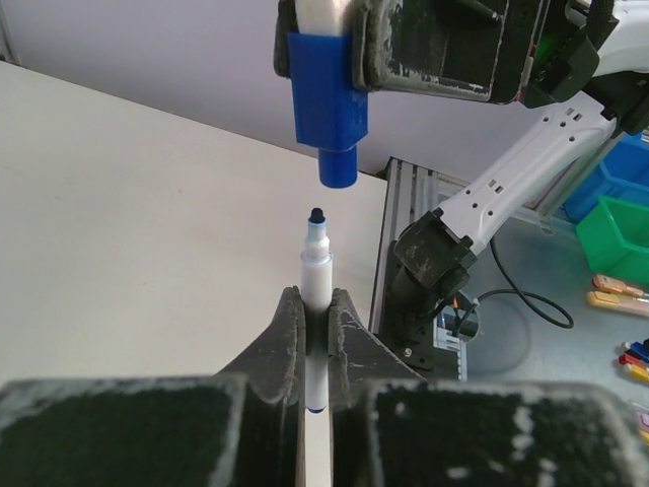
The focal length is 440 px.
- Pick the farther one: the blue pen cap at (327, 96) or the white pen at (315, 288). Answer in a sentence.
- Of the blue pen cap at (327, 96) and the white pen at (315, 288), the one sitting further away is the white pen.
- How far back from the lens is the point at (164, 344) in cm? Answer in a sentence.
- As far as I can tell, the point at (164, 344) is 48.3 centimeters from the camera.
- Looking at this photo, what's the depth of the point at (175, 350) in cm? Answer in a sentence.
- The range from the camera to the point at (175, 350) is 48.3 centimeters.
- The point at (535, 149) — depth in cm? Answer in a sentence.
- The photo places the point at (535, 149) at a depth of 45.6 centimeters.
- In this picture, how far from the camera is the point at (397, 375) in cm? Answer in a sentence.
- The range from the camera to the point at (397, 375) is 7.6 centimeters.
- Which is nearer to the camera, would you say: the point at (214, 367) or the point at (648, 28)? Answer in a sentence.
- In the depth comparison of the point at (214, 367) and the point at (648, 28), the closer one is the point at (648, 28).
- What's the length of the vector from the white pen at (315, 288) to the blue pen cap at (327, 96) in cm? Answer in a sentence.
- The real-world distance between the white pen at (315, 288) and the blue pen cap at (327, 96) is approximately 5.5 centimeters.
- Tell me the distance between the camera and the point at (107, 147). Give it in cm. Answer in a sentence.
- Relative to the camera, the point at (107, 147) sits at a depth of 66.1 centimeters.
